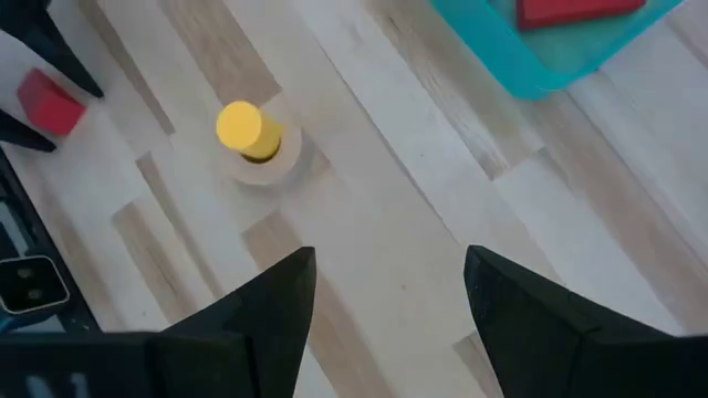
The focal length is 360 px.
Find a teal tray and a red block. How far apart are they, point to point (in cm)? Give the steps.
Teal tray: at (571, 48), depth ≈ 24.6 cm
Red block: at (52, 110), depth ≈ 29.2 cm
Gap across the image ≈ 40.3 cm
Depth gap = 29.2 - 24.6 = 4.6 cm
Total distance = √(gap across the image² + depth gap²) = √(40.3² + 4.6²) = 40.6 cm
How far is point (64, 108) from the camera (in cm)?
29.7
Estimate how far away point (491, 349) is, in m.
0.089
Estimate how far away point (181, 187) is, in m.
0.284
